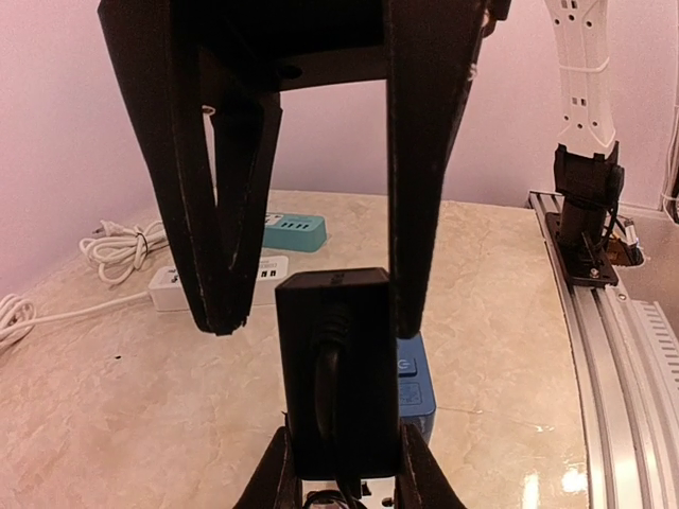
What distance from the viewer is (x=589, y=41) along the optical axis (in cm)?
26.8

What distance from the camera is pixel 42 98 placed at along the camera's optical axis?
17.38 inches

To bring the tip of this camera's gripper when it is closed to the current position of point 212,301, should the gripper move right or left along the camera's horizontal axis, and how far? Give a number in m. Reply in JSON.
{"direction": "left", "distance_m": 0.026}

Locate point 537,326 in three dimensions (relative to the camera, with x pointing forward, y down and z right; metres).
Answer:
(0.322, 0.068, 0.189)

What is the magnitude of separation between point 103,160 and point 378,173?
535 mm

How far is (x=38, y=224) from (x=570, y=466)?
735 millimetres

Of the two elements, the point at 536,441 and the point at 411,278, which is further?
the point at 536,441

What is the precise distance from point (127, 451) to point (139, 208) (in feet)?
1.921

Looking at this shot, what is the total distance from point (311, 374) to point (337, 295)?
0.059ft

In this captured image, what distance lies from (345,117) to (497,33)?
0.327 m

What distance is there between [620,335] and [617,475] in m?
0.160

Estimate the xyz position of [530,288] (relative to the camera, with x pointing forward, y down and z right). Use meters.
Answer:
(0.376, 0.037, 0.209)

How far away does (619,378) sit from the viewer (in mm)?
247

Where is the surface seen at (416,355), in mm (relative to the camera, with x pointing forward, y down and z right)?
(182, 51, 38)

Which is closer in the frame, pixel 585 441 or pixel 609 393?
pixel 585 441

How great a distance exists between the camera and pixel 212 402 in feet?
0.892

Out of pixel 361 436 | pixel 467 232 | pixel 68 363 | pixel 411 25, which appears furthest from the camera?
pixel 467 232

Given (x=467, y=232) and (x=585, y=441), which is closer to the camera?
(x=585, y=441)

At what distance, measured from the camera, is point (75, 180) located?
538 mm

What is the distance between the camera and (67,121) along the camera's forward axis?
0.498m

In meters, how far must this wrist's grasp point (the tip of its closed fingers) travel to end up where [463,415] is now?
0.188

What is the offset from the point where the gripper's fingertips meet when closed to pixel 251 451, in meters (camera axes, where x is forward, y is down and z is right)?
(0.137, 0.086, -0.063)

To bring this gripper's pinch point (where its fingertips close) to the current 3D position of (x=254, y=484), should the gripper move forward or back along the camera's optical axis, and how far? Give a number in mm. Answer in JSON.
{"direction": "back", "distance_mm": 30}

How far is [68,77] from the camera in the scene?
47.9 centimetres

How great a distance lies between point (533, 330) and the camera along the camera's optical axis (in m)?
0.318

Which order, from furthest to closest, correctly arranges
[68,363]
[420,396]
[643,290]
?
1. [643,290]
2. [68,363]
3. [420,396]

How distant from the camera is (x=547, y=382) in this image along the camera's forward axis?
0.261 meters
